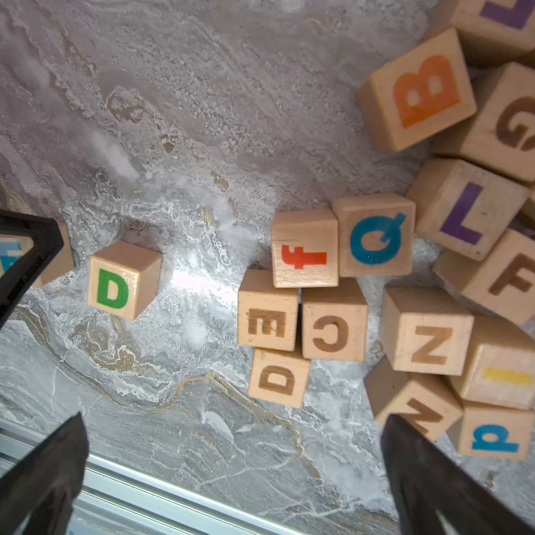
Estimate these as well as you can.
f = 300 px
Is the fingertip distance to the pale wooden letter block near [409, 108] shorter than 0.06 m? no
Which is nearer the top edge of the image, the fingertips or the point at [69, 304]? the point at [69, 304]
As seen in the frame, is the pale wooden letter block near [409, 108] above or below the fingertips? above
